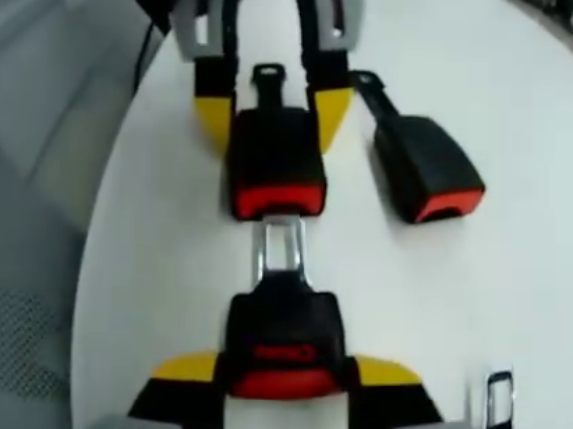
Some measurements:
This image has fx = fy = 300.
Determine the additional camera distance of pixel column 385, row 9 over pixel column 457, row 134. Roughly 156 mm.
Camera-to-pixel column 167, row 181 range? Roughly 175 mm.
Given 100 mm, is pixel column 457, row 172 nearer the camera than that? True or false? False.
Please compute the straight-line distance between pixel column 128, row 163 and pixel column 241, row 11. Roughly 289 mm.
